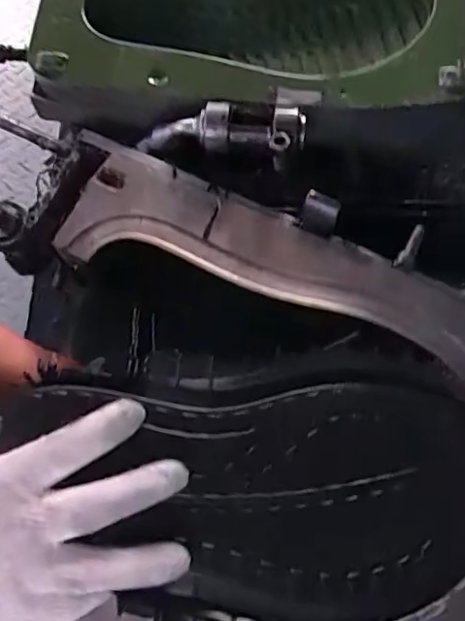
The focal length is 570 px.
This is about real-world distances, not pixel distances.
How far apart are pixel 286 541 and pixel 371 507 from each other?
50 millimetres

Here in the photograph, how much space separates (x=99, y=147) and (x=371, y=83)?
8.41 inches

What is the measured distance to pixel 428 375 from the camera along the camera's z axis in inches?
14.16

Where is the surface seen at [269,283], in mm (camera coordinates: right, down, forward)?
(25, -18, 387)

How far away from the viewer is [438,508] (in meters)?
0.320

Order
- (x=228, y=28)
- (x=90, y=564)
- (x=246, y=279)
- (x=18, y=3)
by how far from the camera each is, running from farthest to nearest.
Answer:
(x=18, y=3) → (x=228, y=28) → (x=246, y=279) → (x=90, y=564)

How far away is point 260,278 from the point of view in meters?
0.389

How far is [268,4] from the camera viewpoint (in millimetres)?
475

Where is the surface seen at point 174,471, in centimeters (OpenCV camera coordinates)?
(-3.1, 8.4, 30.3)

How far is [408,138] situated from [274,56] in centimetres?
12.9

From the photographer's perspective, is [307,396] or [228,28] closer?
[307,396]

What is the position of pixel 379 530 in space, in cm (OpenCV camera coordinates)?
(7.9, 11.9, 31.2)

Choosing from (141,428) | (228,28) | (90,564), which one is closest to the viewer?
(90,564)

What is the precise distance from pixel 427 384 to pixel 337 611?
141 millimetres

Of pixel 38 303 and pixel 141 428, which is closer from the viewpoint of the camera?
pixel 141 428

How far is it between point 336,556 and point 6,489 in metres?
0.175

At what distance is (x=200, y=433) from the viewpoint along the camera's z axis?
32.6cm

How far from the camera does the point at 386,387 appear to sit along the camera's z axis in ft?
1.135

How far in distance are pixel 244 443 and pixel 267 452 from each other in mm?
14

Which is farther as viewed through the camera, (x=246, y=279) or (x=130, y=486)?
(x=246, y=279)

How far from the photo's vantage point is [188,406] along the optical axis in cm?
33.4

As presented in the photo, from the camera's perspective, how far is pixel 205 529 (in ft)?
1.016

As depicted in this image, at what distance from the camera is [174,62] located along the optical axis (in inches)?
17.05
